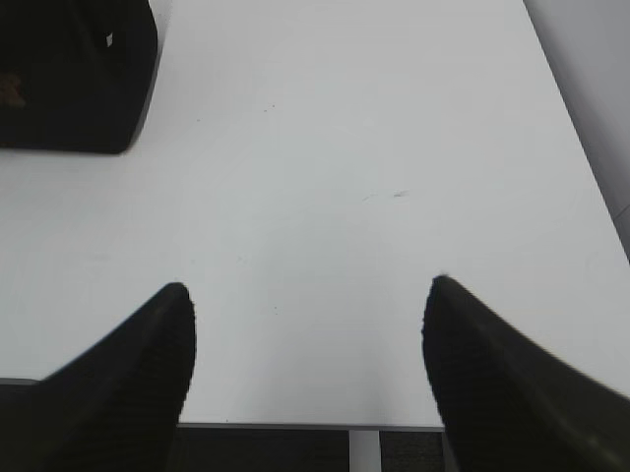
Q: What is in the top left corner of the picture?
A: A dark object, partly cut off
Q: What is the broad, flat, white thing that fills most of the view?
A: It is a plain white surface, like a tabletop.
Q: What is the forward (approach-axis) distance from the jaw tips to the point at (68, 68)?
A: roughly 26.6 cm
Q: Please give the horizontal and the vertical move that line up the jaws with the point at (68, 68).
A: left by 16.9 cm, up by 2.7 cm
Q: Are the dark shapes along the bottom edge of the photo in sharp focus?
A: No, they look soft and blurry.
